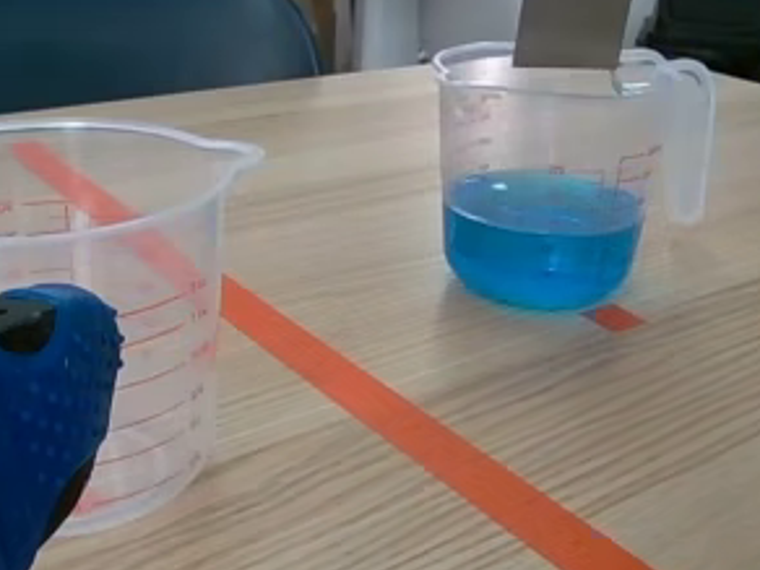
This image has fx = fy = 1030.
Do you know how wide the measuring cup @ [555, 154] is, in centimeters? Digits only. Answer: 8.9
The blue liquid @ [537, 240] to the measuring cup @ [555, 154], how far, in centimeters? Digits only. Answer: 3.4
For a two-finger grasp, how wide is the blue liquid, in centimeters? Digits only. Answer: 7.4
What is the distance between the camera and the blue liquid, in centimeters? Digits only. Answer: 37.7
